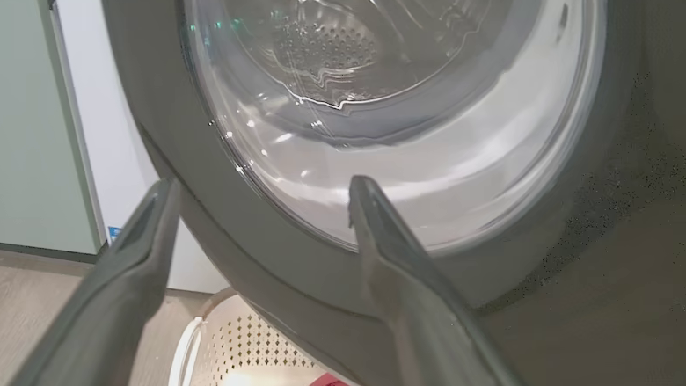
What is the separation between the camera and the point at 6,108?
447mm

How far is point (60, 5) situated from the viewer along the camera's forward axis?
14.62 inches

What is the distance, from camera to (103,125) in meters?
0.463

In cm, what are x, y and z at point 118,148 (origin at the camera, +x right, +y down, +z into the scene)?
(-26.9, -5.1, 48.6)

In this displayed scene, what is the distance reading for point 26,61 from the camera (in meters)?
0.409

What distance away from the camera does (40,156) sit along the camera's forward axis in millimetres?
495

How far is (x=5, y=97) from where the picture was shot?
437 millimetres

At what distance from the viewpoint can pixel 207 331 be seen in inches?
19.95

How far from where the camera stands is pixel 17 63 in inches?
16.14

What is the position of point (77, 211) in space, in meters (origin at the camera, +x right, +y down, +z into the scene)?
(-0.364, 0.029, 0.558)

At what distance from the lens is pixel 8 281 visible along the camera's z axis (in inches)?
26.17
